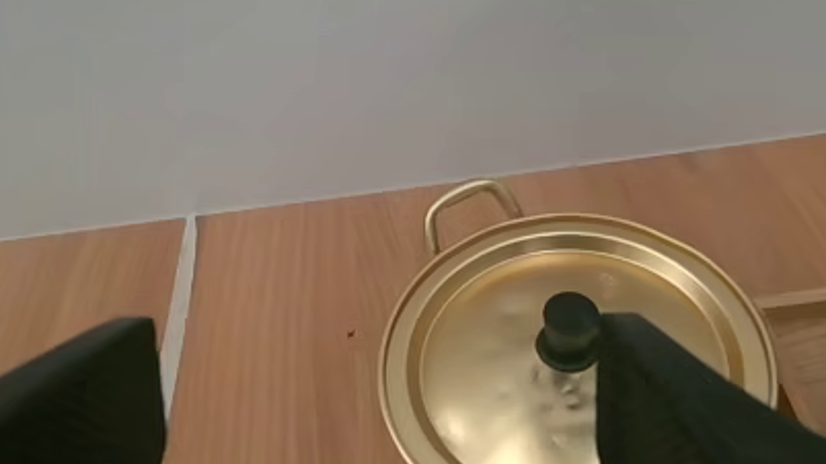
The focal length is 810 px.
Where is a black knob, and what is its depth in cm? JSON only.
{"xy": [568, 337], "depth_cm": 32.9}
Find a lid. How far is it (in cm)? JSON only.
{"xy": [492, 348], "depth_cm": 35.6}
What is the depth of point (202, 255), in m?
0.52
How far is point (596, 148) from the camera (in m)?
0.55
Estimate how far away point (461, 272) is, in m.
0.40
